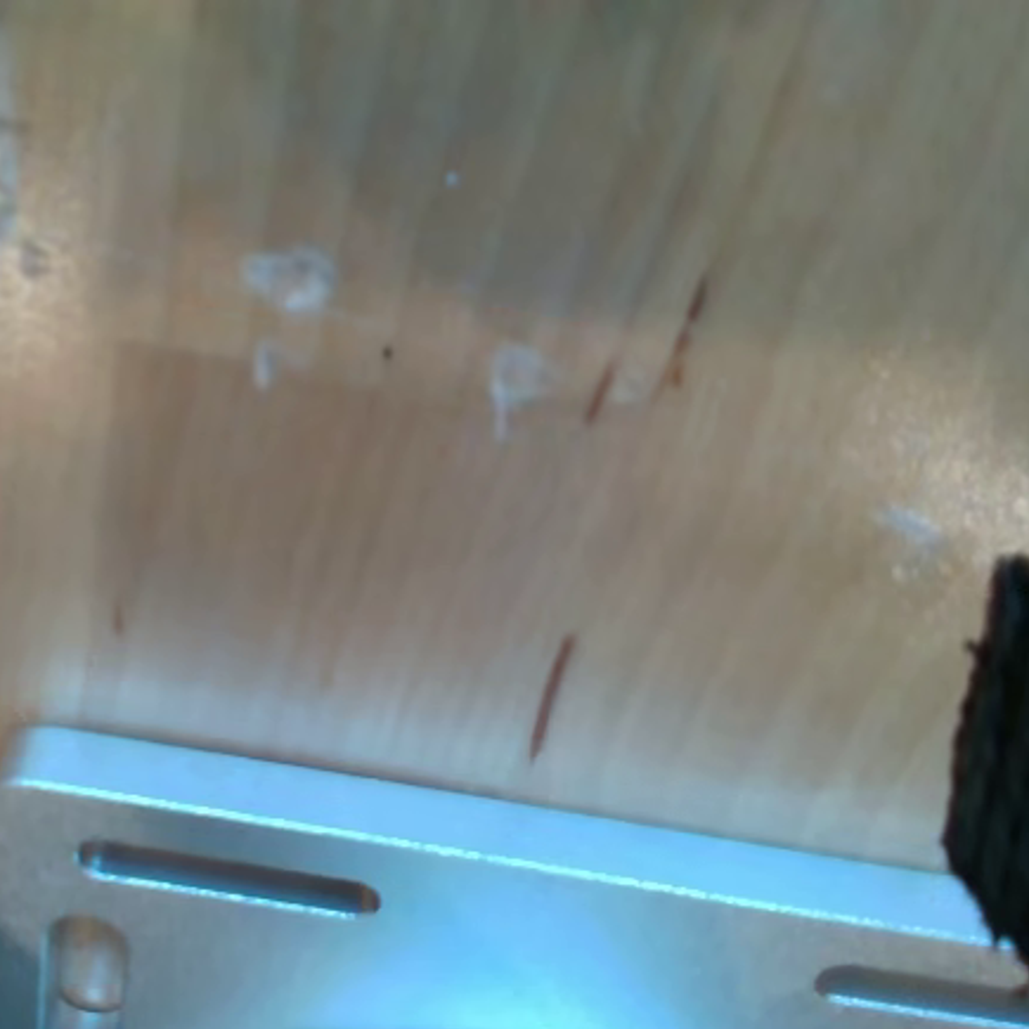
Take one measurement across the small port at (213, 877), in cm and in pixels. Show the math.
Physical span ~ 3.3 cm
Endpoints: (78, 856), (379, 904)
Apparent span = sqrt((379 - 78)**2 + (904 - 856)**2) = 305 px
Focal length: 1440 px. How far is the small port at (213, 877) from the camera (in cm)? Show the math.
Depth = focal length * physical span / apparent span = 1440 * 3.3 / 305 = 15.6 cm
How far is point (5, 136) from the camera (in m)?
0.112
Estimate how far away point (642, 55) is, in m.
0.105
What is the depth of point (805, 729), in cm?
14.3
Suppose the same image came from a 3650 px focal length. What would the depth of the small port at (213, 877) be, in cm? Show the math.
Depth = focal length * physical span / apparent span = 3650 * 3.3 / 305 = 39.5 cm
